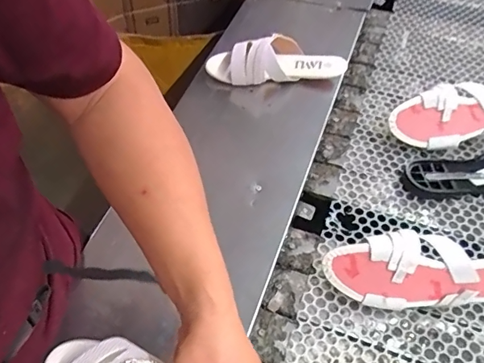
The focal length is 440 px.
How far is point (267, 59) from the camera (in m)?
0.703
